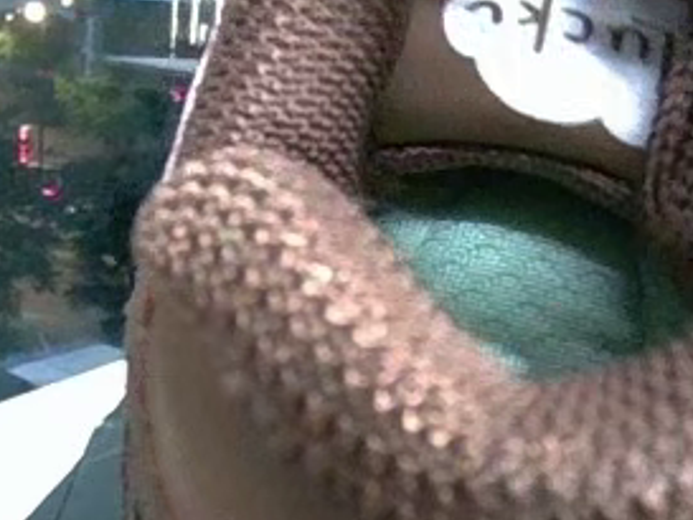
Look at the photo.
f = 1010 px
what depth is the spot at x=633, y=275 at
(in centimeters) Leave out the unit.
7.0
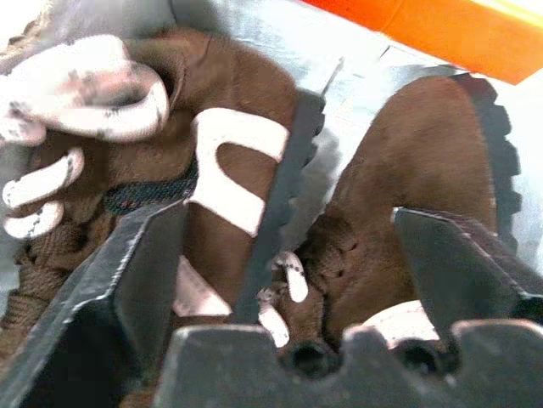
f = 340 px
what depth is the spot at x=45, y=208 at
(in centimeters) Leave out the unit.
9.5
